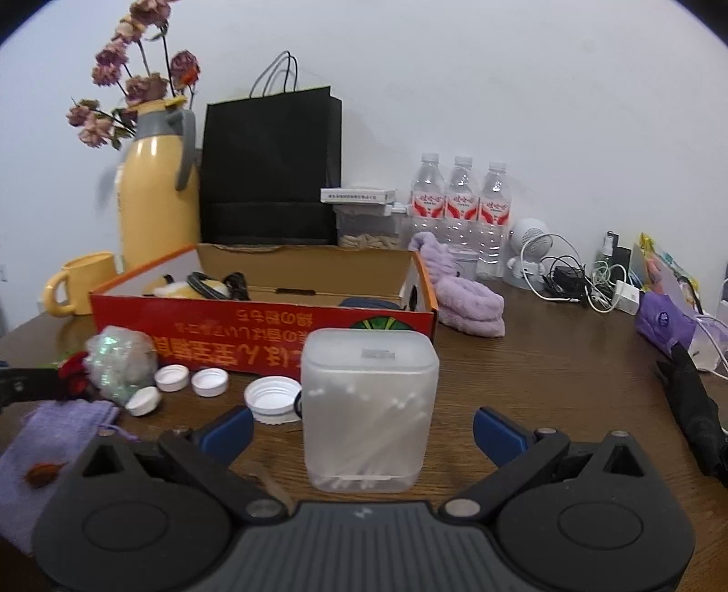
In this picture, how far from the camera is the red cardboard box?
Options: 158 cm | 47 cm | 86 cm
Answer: 47 cm
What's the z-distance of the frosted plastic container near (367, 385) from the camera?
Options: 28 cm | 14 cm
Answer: 14 cm
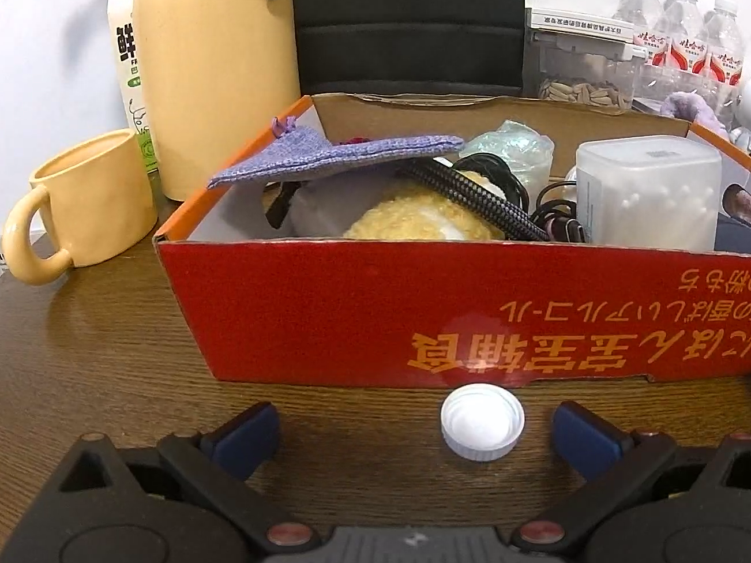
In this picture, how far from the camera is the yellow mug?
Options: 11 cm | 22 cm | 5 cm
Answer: 22 cm
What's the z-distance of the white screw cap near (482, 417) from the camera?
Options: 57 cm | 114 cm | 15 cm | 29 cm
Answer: 15 cm
